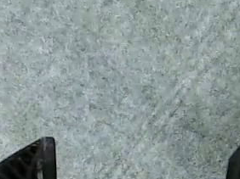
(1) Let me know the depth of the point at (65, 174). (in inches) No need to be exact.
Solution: Depth: 10 in.
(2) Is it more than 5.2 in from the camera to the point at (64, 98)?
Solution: yep
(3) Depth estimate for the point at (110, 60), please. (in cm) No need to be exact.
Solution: Looks like 24 cm.
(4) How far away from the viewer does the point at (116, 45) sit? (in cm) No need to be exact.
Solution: I'd say 24 cm.
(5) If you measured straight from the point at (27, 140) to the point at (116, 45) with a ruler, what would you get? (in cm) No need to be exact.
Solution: Straight line: 8 cm.
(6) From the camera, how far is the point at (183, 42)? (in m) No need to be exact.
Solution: Depth: 0.24 m.
